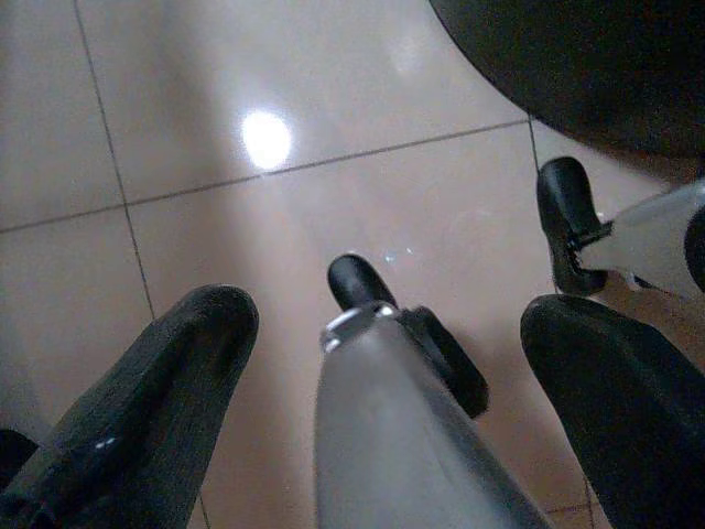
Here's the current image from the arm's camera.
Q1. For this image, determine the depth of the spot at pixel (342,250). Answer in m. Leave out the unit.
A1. 0.593

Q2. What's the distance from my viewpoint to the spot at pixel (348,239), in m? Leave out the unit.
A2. 0.589

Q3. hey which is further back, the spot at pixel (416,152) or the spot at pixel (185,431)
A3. spot at pixel (416,152)

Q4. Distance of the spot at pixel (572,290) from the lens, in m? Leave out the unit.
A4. 0.582

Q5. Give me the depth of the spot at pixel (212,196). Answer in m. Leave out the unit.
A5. 0.581

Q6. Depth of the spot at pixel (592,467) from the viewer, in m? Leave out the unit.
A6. 0.086

